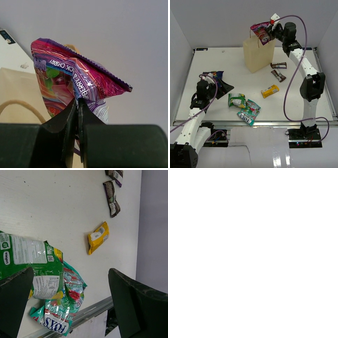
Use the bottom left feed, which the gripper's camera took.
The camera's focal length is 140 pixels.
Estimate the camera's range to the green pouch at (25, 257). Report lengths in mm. 221 millimeters.
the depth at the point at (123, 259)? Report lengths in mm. 640 millimeters.
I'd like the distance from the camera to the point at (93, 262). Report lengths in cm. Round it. 45 centimeters.
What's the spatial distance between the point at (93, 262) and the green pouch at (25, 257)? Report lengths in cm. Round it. 26 centimeters.
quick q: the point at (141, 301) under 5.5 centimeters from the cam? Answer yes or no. No.
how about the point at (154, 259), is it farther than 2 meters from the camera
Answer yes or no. No.
